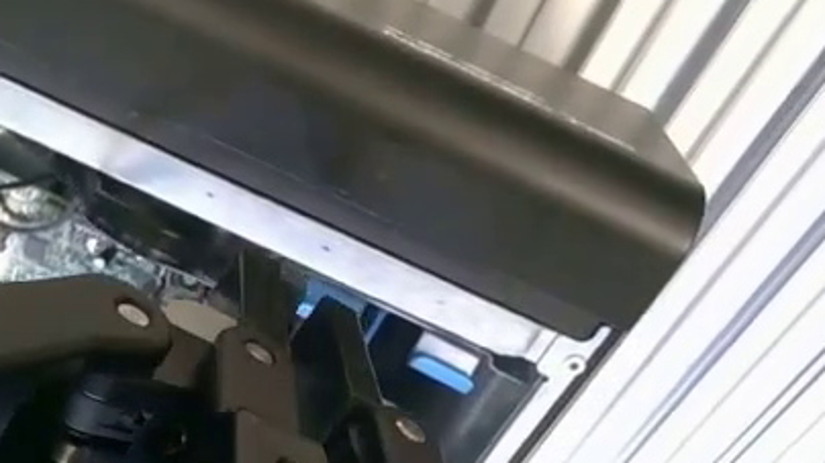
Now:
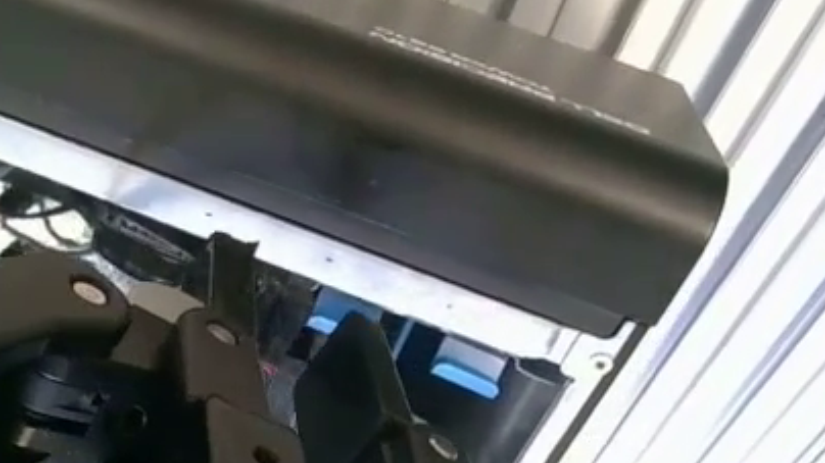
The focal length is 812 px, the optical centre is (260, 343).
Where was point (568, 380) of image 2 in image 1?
[542, 378]
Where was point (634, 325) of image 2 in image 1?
[609, 330]
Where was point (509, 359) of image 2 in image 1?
[482, 356]
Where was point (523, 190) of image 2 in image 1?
[520, 193]
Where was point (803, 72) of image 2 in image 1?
[746, 104]
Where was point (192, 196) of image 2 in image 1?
[194, 175]
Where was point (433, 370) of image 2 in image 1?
[411, 362]
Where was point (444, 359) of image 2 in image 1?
[422, 353]
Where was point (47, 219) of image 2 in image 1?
[2, 192]
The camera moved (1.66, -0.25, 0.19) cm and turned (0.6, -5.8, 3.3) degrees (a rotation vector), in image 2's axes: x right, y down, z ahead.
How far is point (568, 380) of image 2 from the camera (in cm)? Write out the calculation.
Match in image 1: (542, 378)
Lens distortion: small
With the camera's turn undone = (542, 378) rotated by (-0.6, 5.8, -3.3) degrees = (640, 369)
Parallax in x = 640 - 568 = 72 px
Pixels from centre = 640 - 260 = 380 px
Depth = (focal length * move right - pixels from centre * move ahead) / parallax = (812 * 1.66 - 380 * 0.19) / 72 = (1347.92 - 72.2) / 72 = 1275.72 / 72 = 17.7 cm
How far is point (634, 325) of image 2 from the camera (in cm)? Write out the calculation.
Match in image 1: (609, 330)
Lens distortion: small
With the camera's turn undone = (609, 330) rotated by (-0.6, 5.8, -3.3) degrees = (710, 315)
Parallax in x = 710 - 634 = 76 px
Pixels from centre = 710 - 260 = 450 px
Depth = (focal length * move right - pixels from centre * move ahead) / parallax = (812 * 1.66 - 450 * 0.19) / 76 = (1347.92 - 85.5) / 76 = 1262.42 / 76 = 16.6 cm
